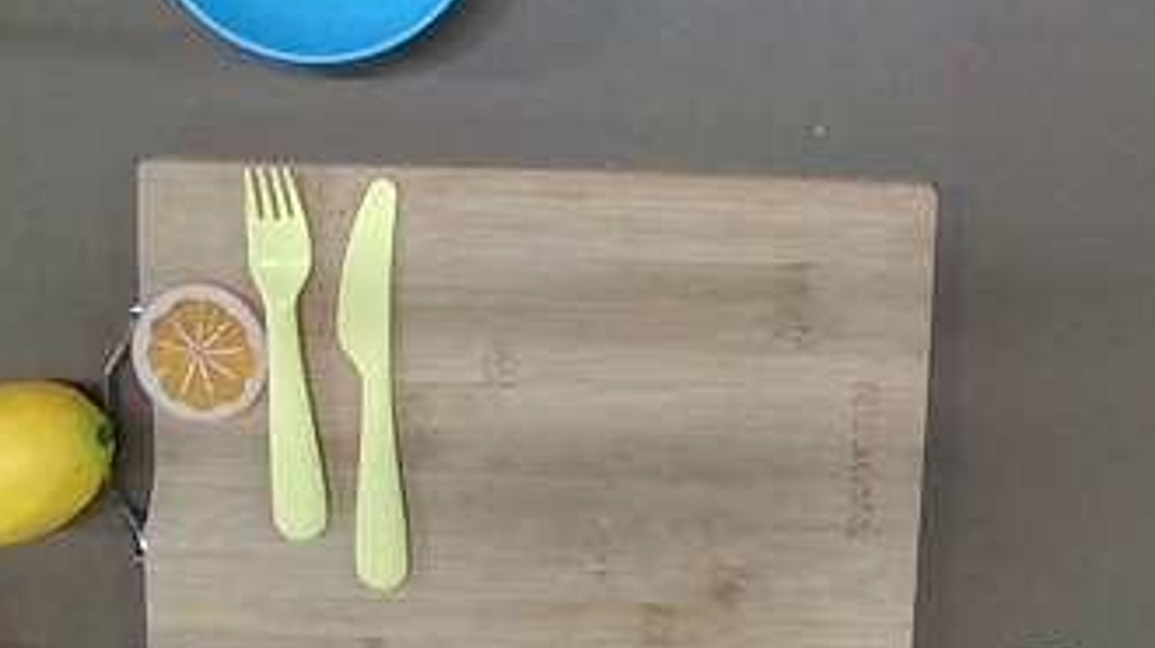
1. If a camera's view just spans the cutting board at <663, 380>, would the orange at <194, 348> at that same distance fit inside it too?
yes
2. Would the gripper need to open wider for the cutting board at <663, 380> than for the orange at <194, 348>?
yes
